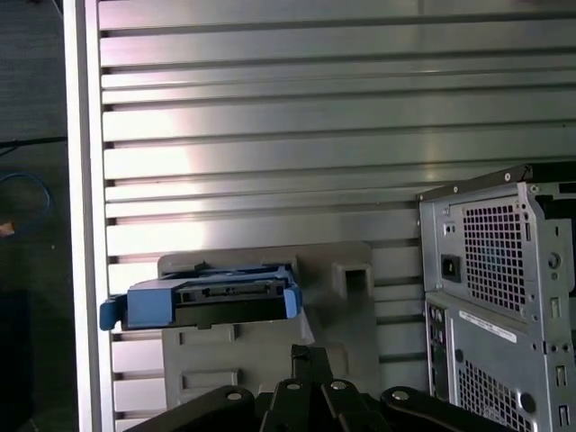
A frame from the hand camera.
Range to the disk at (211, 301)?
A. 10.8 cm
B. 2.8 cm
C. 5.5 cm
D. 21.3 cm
D
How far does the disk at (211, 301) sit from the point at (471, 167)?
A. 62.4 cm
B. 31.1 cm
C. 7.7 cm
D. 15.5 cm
B
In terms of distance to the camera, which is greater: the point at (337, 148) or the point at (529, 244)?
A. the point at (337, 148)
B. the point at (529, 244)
A
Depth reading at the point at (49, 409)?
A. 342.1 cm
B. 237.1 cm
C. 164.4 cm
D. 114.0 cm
D
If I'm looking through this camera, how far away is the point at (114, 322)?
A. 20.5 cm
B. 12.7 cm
A
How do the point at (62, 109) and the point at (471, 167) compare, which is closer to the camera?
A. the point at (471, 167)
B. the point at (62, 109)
A
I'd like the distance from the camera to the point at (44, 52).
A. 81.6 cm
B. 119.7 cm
B
